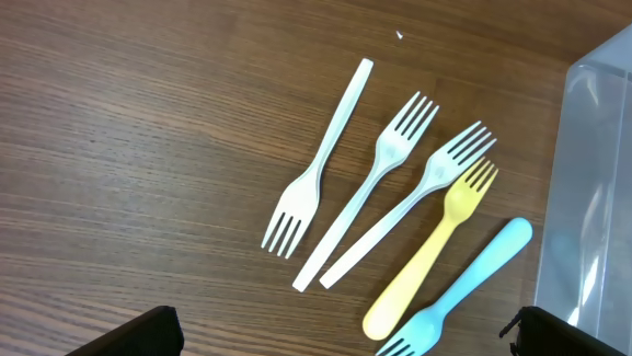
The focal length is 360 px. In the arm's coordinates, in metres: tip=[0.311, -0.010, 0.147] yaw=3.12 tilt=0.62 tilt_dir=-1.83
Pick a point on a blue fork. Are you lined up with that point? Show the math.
Blue fork: pixel (417, 335)
Spot straight below the gripper: (310, 278)
Gap right in the image ~ 0.076 m
Gap up in the image ~ -0.038 m
Image right, in the arm's axes = (cos(yaw), sin(yaw)) = (cos(3.12), sin(3.12)) = (-1.000, 0.022)
Image up, in the arm's axes = (-sin(yaw), cos(yaw)) = (-0.022, -1.000)
Move = gap right * image right + gap up * image up = 0.076 * (-1.000, 0.022) + (-0.038) * (-0.022, -1.000) = (-0.075, 0.040) m
Goal = tip + move = (0.311, -0.010) + (-0.075, 0.040) = (0.236, 0.030) m
Length of the move = sqrt((-0.075)**2 + 0.040**2) = 0.085 m
Lined up (within 0.02 m)? 0.085 >= 0.02, so no
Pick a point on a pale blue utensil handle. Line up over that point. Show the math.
Pale blue utensil handle: pixel (512, 239)
Spot straight below the gripper: (310, 278)
Gap right in the image ~ 0.155 m
Gap up in the image ~ 0.030 m
Image right, in the arm's axes = (cos(yaw), sin(yaw)) = (cos(3.12), sin(3.12)) = (-1.000, 0.022)
Image up, in the arm's axes = (-sin(yaw), cos(yaw)) = (-0.022, -1.000)
Move = gap right * image right + gap up * image up = 0.155 * (-1.000, 0.022) + 0.030 * (-0.022, -1.000) = (-0.156, -0.027) m
Goal = tip + move = (0.311, -0.010) + (-0.156, -0.027) = (0.155, -0.037) m
Length of the move = sqrt((-0.156)**2 + (-0.027)**2) = 0.158 m
Lined up already (within 0.02 m)? 0.158 >= 0.02, so no
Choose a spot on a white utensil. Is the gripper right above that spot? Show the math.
White utensil: pixel (298, 204)
Spot straight below the gripper: (310, 278)
Gap right in the image ~ -0.010 m
Gap up in the image ~ 0.053 m
Image right, in the arm's axes = (cos(yaw), sin(yaw)) = (cos(3.12), sin(3.12)) = (-1.000, 0.022)
Image up, in the arm's axes = (-sin(yaw), cos(yaw)) = (-0.022, -1.000)
Move = gap right * image right + gap up * image up = -0.010 * (-1.000, 0.022) + 0.053 * (-0.022, -1.000) = (0.009, -0.053) m
Goal = tip + move = (0.311, -0.010) + (0.009, -0.053) = (0.320, -0.063) m
Length of the move = sqrt(0.009**2 + (-0.053)**2) = 0.054 m
Lined up (within 0.02 m)? 0.054 >= 0.02, so no
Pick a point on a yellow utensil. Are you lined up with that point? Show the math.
Yellow utensil: pixel (468, 190)
Spot straight below the gripper: (310, 278)
Gap right in the image ~ 0.121 m
Gap up in the image ~ 0.068 m
Image right, in the arm's axes = (cos(yaw), sin(yaw)) = (cos(3.12), sin(3.12)) = (-1.000, 0.022)
Image up, in the arm's axes = (-sin(yaw), cos(yaw)) = (-0.022, -1.000)
Move = gap right * image right + gap up * image up = 0.121 * (-1.000, 0.022) + 0.068 * (-0.022, -1.000) = (-0.122, -0.065) m
Goal = tip + move = (0.311, -0.010) + (-0.122, -0.065) = (0.189, -0.075) m
Length of the move = sqrt((-0.122)**2 + (-0.065)**2) = 0.138 m
Lined up (within 0.02 m)? 0.138 >= 0.02, so no
